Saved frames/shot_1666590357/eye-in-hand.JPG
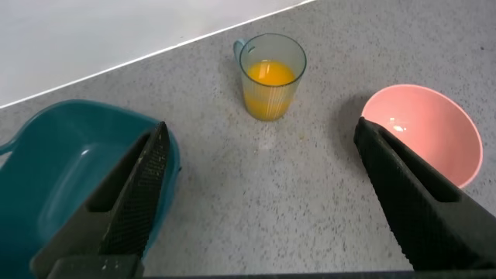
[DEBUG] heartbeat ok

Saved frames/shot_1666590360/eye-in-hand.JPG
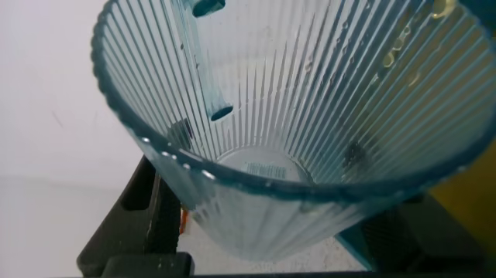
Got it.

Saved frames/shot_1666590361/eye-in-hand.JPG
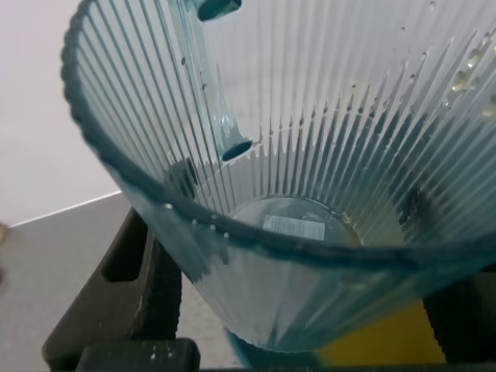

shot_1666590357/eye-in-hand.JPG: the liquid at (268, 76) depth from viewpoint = 13.9 inches
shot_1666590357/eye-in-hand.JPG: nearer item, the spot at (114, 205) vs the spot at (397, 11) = The spot at (114, 205)
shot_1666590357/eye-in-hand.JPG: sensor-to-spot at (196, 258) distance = 12.7 inches
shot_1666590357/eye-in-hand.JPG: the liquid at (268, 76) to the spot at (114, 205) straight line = 12.1 inches
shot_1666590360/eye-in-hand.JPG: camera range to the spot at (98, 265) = 2.5 inches
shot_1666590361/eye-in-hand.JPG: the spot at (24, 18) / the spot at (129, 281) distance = 19.0 inches
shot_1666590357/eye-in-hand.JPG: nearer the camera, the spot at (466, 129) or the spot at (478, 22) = The spot at (466, 129)
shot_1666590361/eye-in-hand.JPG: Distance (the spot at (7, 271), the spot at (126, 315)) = 33.5 inches
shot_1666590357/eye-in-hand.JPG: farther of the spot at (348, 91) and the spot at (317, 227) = The spot at (348, 91)
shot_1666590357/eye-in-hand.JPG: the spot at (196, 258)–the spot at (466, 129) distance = 15.1 inches
